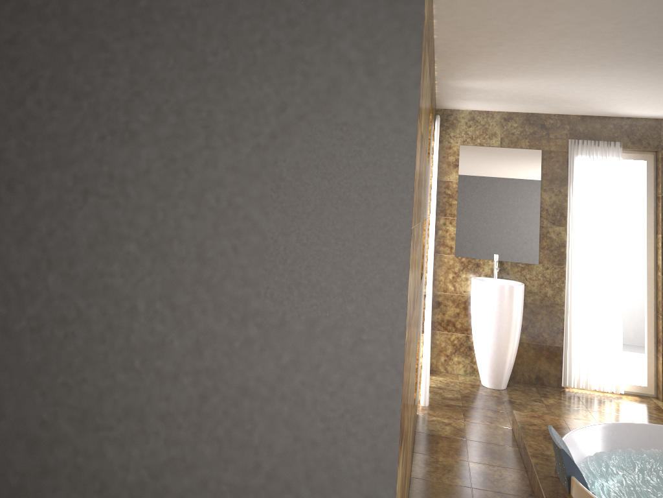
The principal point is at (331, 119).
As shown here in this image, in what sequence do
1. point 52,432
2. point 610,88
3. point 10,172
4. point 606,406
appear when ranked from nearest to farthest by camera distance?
point 52,432 < point 10,172 < point 610,88 < point 606,406

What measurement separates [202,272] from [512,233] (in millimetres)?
4086

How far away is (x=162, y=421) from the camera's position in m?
1.83

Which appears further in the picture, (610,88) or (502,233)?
(502,233)

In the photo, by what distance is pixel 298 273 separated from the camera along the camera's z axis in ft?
5.98

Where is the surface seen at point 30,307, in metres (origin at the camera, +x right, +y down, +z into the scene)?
(-1.07, 0.66, 1.98)

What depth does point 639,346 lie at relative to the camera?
7.18 meters

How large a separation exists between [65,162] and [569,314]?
4639mm

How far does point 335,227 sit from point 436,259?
3.86 metres

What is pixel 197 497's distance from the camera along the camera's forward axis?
177 centimetres

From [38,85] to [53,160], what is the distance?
30 cm

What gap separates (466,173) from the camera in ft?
18.0

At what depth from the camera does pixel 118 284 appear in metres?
1.93

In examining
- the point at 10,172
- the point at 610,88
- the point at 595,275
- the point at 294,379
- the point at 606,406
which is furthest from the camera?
the point at 595,275

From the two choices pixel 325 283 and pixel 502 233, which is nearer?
pixel 325 283

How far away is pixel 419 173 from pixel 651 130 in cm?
404

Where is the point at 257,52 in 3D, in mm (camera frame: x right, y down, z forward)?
(-261, -239, 1970)

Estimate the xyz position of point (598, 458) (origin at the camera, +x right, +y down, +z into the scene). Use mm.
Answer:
(1617, 2048, 3389)

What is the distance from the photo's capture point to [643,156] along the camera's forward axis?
5.31 m

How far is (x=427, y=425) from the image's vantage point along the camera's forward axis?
12.9 ft

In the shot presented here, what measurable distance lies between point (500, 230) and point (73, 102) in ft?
14.1

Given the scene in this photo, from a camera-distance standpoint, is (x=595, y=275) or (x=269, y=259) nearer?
(x=269, y=259)

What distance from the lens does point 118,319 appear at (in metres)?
1.91
